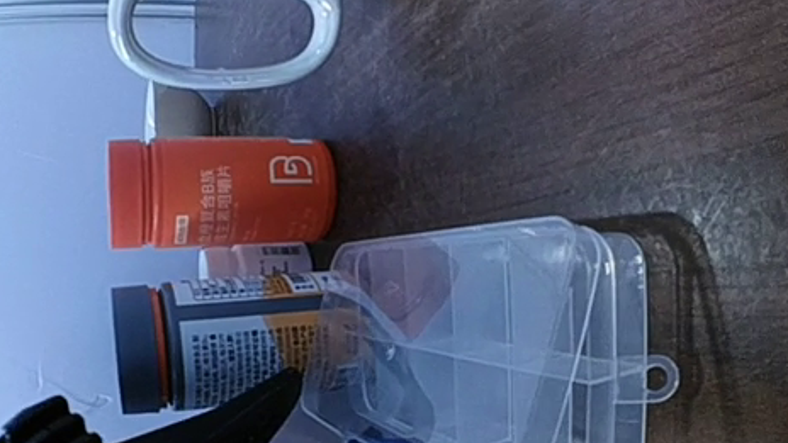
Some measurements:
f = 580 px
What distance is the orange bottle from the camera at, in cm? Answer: About 24.2 cm
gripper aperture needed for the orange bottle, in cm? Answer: About 5.0 cm
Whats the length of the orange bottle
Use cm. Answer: About 10.3 cm
